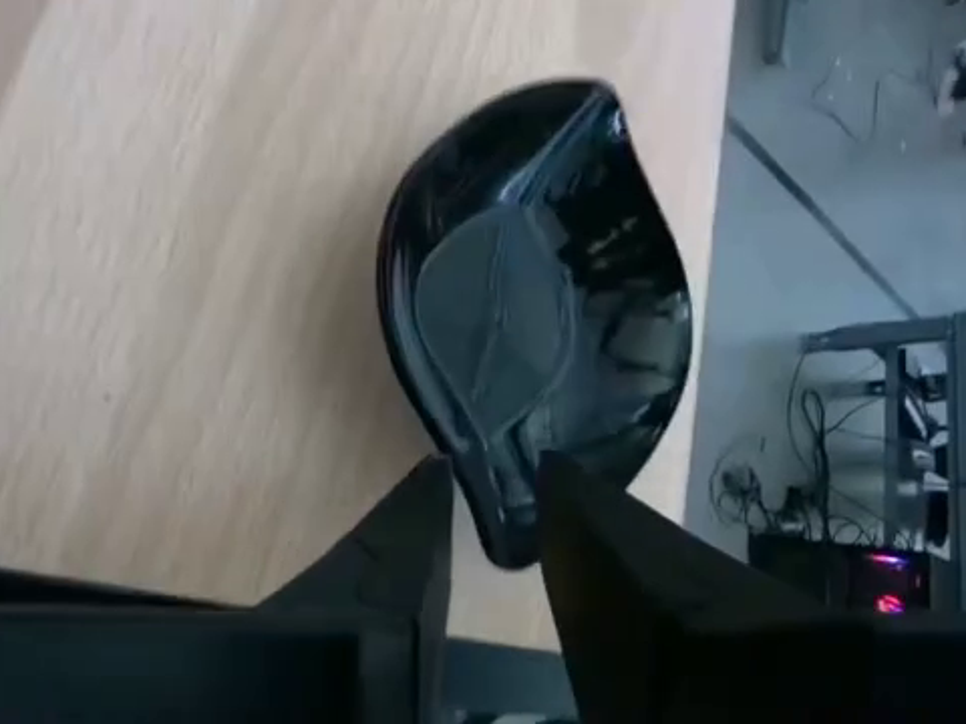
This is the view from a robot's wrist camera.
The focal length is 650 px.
Distance the end effector must still advance to come level with the rounded glossy black dish seen at (540, 320)?
(a) 0.054 metres
(b) 0.019 metres
(c) 0.032 metres
Answer:
c
Is the rounded glossy black dish seen at (540, 320) within 0.04 metres of the gripper's line of approach?
(a) No
(b) Yes
Answer:
b
